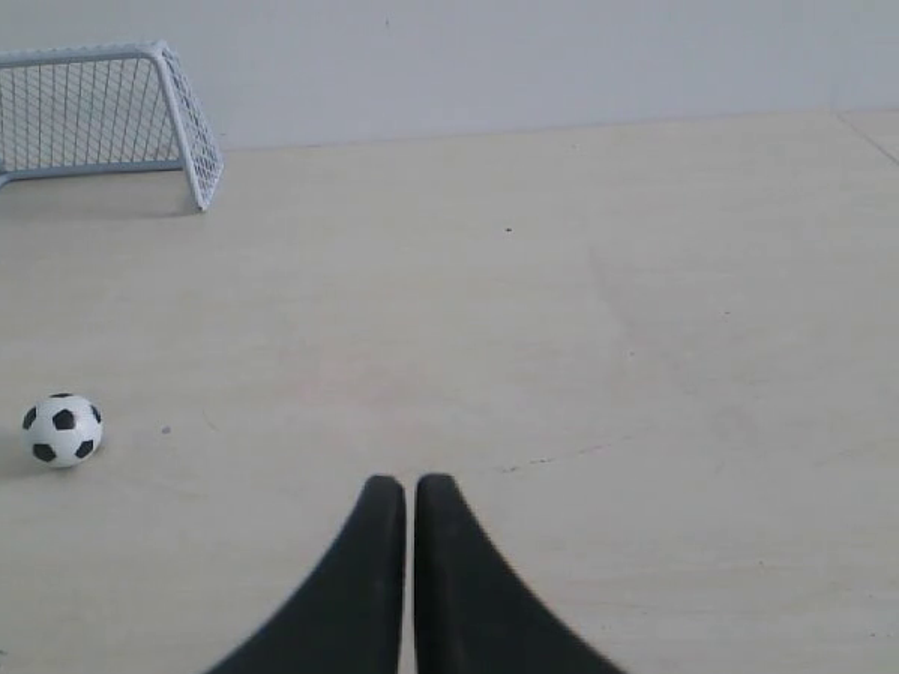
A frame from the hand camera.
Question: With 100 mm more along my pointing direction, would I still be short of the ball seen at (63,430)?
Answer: Yes

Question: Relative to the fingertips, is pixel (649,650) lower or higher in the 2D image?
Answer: Lower

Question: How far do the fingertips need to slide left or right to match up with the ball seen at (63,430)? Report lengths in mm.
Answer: Left 161 mm

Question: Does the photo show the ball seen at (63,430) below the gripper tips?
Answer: No

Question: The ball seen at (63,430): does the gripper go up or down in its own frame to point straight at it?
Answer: Down

